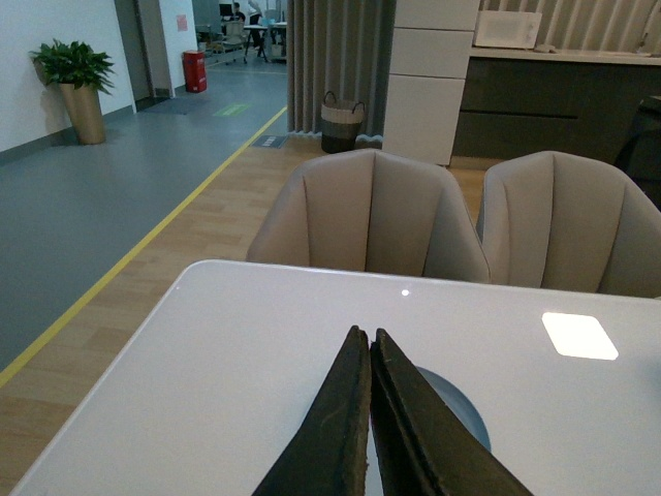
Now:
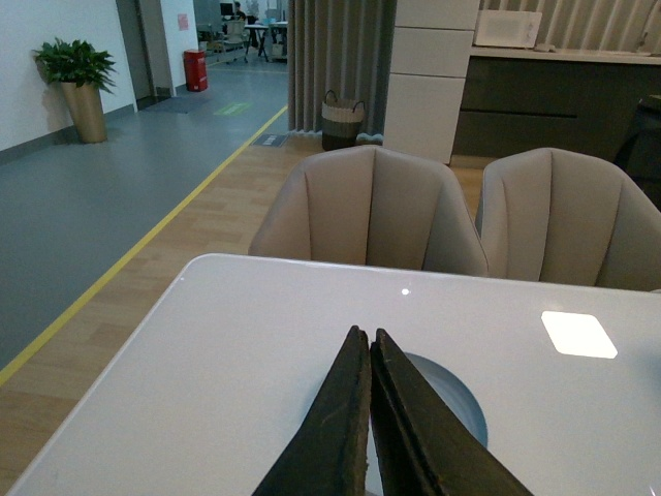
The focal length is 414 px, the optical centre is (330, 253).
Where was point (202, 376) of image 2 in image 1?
[199, 387]
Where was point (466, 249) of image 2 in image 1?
[467, 255]
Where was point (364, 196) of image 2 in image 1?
[363, 201]
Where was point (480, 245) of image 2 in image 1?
[481, 250]
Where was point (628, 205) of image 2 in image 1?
[631, 209]
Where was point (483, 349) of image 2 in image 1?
[485, 358]
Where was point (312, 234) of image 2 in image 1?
[311, 239]
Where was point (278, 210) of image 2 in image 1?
[276, 215]
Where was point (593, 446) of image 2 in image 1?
[598, 461]
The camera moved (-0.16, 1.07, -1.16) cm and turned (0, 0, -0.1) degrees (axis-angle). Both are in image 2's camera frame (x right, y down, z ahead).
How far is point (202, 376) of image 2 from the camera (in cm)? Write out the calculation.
In image 1: (199, 387)
Lens distortion: small
With the camera's turn undone = (199, 387) rotated by (0, 0, 0.1) degrees = (199, 387)
Shift in y = 387 - 376 = 11 px
Pixels from centre = 387 - 253 = 134 px
Depth = (focal length * move down - pixels from centre * move ahead) / shift = (414 * 1.07 - 134 * (-1.16)) / 11 = (442.98 - (-155.44)) / 11 = 598.42 / 11 = 54.4 cm
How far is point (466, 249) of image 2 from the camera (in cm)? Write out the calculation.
In image 1: (467, 255)
Lens distortion: small
With the camera's turn undone = (467, 255) rotated by (0, 0, 0.1) degrees = (467, 255)
Shift in y = 255 - 249 = 6 px, too small to triangulate
Depth: about 78.9 cm
